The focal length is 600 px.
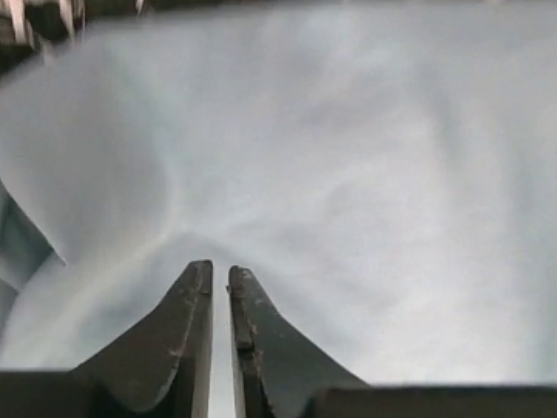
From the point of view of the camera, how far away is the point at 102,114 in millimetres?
181

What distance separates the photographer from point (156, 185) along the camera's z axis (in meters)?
0.20

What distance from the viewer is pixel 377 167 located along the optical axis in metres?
0.23

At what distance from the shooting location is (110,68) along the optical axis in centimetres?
18.2

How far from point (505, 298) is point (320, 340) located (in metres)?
0.09

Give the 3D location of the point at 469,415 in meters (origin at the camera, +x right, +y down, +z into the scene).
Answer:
(0.011, 0.011, 0.034)

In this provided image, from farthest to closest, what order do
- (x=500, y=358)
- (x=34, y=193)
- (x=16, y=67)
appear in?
1. (x=500, y=358)
2. (x=16, y=67)
3. (x=34, y=193)

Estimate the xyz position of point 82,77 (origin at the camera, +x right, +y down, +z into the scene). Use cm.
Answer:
(-5.9, -4.0, 17.7)

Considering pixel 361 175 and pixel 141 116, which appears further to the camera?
pixel 361 175

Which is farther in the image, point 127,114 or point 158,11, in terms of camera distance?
point 158,11

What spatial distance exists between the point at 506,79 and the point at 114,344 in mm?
194

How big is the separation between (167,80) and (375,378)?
14.2cm

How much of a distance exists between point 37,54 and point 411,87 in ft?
0.44

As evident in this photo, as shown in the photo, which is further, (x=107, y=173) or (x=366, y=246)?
(x=366, y=246)

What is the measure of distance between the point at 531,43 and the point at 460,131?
4.3 centimetres

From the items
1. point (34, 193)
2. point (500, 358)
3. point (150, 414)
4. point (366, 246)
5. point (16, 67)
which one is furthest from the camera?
point (500, 358)

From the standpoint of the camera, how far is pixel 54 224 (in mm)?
176

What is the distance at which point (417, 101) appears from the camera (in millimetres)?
226

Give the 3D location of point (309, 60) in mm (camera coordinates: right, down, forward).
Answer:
(10, -51, 210)

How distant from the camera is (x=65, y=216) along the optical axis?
17.8 centimetres

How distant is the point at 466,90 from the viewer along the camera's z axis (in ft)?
0.76

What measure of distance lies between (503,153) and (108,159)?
0.501ft

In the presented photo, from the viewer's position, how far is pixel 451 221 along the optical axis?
0.24 meters
